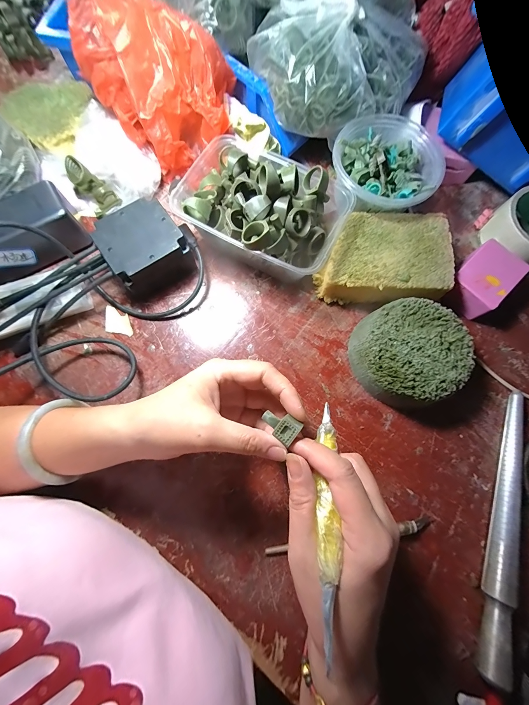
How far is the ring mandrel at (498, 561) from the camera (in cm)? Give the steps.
Opposite edges: (512, 392), (495, 688)
Actual size: about 27.2 cm
Apparent size = sqrt((512 - 495)^2 + (688 - 392)^2) = 296 px
Focal length: about 270 px
Depth = focal length * actual size / apparent size = 270 * 27.2 / 296 = 24.8 cm
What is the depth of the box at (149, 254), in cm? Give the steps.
Opposite edges: (121, 208), (167, 286)
Actual size: about 10.0 cm
Apparent size = sqrt((167 - 121)^2 + (286 - 208)^2) = 91 px
Depth = focal length * actual size / apparent size = 270 * 10.0 / 91 = 29.7 cm
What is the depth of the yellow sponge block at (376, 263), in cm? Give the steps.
Opposite edges: (313, 276), (454, 276)
Actual size: about 15.8 cm
Apparent size = 454 - 313 = 141 px
Depth = focal length * actual size / apparent size = 270 * 15.8 / 141 = 30.3 cm
